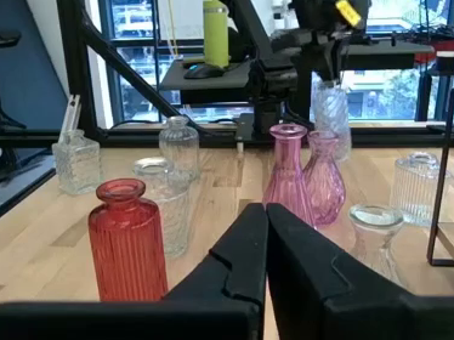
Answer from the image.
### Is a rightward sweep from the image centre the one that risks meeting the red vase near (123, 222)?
no

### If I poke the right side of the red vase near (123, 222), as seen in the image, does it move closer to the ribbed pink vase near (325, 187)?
no

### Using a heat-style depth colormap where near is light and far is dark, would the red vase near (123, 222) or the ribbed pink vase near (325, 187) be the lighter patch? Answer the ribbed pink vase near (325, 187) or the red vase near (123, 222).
the red vase

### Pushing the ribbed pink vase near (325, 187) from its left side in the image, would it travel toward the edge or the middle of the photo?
the edge

